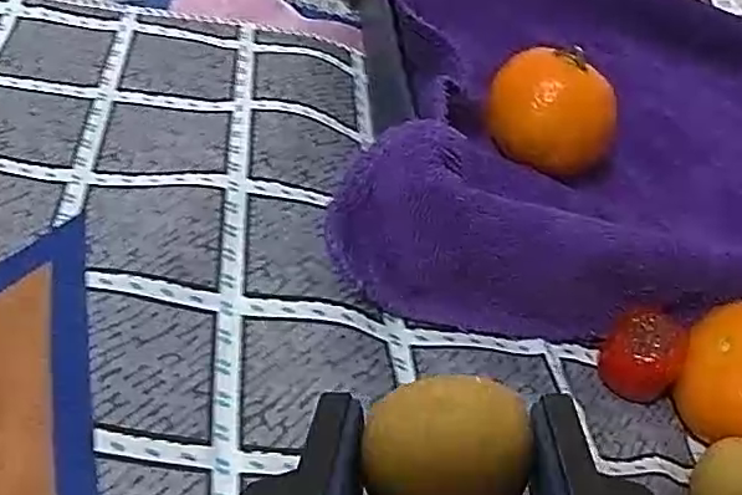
### With the photo rotated by one half turn, is the red fruit located at (644, 355) to the right or left of the brownish-green kiwi?
[1] left
[2] right
[1] left

### Is the list [the red fruit located at (644, 355), the brownish-green kiwi] already sorted by image x from largest to smallest, with x growing rightward?
[1] no
[2] yes
[2] yes

### If a marble started at the purple towel tray located at (719, 180) and rolled straight toward the right edge of the photo, would it cross the photo's centre line?
[1] no
[2] yes
[1] no

### A gripper starting at the camera moves straight at a fixed speed. Which of the red fruit located at (644, 355) or the brownish-green kiwi takes more time to reach?
[1] the brownish-green kiwi
[2] the red fruit
[2] the red fruit

